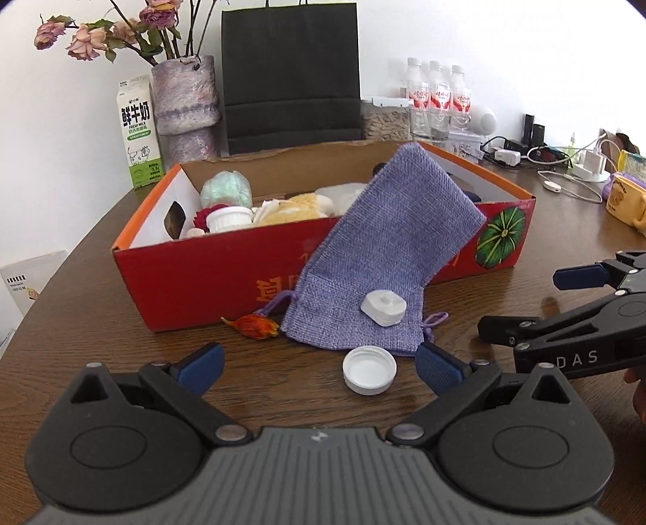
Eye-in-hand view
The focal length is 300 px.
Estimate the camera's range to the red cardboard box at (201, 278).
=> roughly 7.0 inches
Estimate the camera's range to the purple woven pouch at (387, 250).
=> roughly 7.4 inches
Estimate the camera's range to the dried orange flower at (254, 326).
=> roughly 7.4 inches
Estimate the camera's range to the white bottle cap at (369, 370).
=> roughly 6.3 inches
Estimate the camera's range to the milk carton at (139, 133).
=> roughly 18.7 inches
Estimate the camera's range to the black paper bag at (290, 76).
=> roughly 18.3 inches
